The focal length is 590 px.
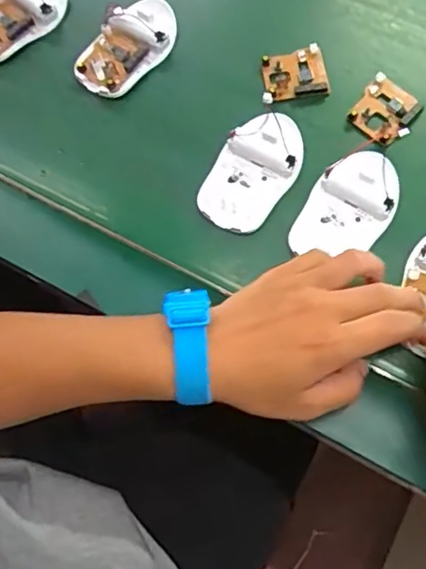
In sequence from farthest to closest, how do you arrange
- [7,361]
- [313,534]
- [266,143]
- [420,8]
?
[313,534] → [420,8] → [266,143] → [7,361]

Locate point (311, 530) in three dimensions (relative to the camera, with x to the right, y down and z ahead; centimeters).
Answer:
(17.8, 44.0, 107.8)

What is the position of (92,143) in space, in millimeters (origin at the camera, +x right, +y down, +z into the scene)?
(-96, -113, 464)

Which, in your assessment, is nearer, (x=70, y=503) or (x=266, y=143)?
(x=266, y=143)

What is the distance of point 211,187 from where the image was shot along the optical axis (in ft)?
1.434

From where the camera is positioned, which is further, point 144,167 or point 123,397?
point 144,167

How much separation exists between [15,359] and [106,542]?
0.209 metres

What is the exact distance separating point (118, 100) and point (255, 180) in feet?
0.441

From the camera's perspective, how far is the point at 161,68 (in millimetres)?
478

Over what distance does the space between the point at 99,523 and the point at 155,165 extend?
0.962 feet

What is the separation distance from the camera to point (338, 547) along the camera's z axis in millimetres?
1063

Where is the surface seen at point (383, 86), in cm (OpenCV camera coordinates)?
(13.5, -15.7, 45.4)

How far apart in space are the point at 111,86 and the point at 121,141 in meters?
0.046

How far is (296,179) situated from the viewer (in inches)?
17.21

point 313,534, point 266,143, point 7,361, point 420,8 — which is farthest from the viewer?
point 313,534

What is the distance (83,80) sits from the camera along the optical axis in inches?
18.55

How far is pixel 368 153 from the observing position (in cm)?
42.3

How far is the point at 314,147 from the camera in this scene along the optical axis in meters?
0.451

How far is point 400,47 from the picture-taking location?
0.471 metres

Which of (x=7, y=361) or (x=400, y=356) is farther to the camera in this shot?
(x=400, y=356)

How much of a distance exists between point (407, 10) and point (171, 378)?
36.2 centimetres

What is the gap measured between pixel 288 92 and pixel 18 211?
0.751ft

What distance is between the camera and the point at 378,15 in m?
0.476
